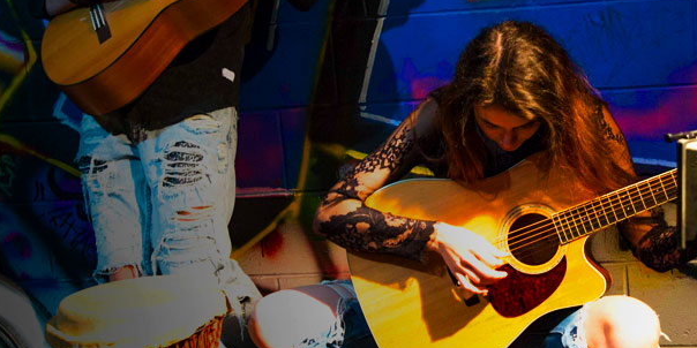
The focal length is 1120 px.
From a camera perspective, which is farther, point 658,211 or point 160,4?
point 160,4

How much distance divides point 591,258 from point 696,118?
0.82 meters

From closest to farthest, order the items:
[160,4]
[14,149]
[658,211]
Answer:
[658,211] < [160,4] < [14,149]

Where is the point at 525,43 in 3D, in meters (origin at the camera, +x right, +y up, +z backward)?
(0.46, 0.34, -2.90)

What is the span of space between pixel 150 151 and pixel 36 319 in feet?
2.00

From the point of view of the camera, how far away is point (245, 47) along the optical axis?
3.76 meters

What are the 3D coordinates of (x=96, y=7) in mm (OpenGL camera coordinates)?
(-752, 506, -3552)

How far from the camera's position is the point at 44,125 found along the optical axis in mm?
4032

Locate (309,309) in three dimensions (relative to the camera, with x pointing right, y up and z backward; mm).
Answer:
(-99, -366, -3085)

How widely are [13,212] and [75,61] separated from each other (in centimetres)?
80

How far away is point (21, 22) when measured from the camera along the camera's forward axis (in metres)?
4.00

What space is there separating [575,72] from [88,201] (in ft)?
5.54

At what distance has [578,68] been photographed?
330 cm

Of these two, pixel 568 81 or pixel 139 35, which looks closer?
pixel 568 81

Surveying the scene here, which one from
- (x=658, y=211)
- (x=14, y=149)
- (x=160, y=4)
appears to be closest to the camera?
(x=658, y=211)

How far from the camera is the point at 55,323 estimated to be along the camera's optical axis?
9.62ft

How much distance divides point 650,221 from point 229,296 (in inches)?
58.8

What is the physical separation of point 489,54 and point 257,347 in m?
1.04

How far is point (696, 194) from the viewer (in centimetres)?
194

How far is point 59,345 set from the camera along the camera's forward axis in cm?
287

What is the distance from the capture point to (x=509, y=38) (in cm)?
292

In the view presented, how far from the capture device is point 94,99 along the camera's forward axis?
141 inches
